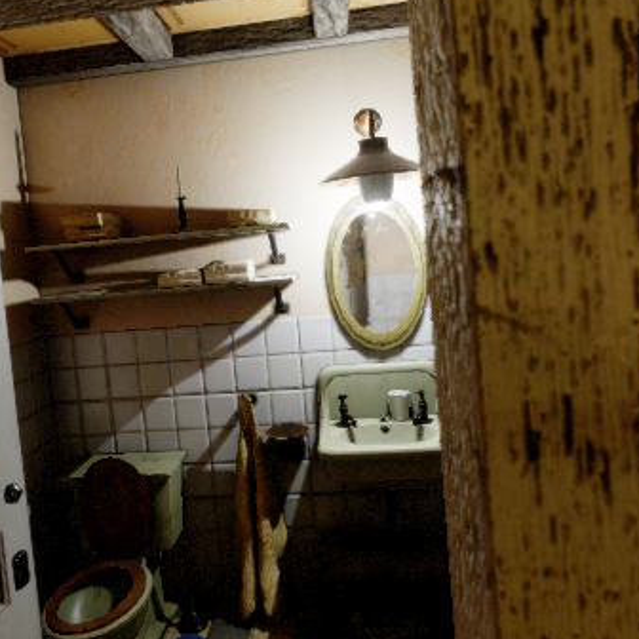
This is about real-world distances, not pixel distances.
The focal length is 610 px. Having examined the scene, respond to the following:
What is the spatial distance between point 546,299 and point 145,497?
283cm

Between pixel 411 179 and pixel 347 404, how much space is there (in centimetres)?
116

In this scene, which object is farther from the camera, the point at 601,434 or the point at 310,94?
the point at 310,94

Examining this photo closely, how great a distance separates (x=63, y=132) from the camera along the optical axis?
3.03 metres

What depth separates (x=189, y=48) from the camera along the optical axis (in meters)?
2.86

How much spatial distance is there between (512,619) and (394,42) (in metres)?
2.94

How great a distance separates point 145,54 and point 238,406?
182 centimetres

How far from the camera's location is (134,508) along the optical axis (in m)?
2.94

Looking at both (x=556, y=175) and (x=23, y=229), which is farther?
(x=23, y=229)

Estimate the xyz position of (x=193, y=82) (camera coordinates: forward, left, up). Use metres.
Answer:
(2.98, 0.65, 1.22)

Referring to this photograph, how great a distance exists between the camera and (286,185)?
3.04 metres

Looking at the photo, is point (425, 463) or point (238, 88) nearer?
point (425, 463)

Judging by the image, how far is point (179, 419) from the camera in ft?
10.6

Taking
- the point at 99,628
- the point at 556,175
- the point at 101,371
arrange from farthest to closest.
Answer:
the point at 101,371, the point at 99,628, the point at 556,175

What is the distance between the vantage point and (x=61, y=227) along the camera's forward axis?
3096 mm

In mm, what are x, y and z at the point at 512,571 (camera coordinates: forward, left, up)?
(458, -132, -175)

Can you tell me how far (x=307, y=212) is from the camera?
10.0 ft

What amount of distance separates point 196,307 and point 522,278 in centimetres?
282

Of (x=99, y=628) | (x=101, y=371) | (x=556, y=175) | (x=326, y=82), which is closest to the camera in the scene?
(x=556, y=175)

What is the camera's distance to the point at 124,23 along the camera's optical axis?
92.8 inches

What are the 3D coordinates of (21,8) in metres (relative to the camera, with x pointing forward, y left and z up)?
(0.58, 0.31, 0.32)

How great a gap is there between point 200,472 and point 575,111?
3105 mm

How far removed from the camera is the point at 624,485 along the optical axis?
448 millimetres
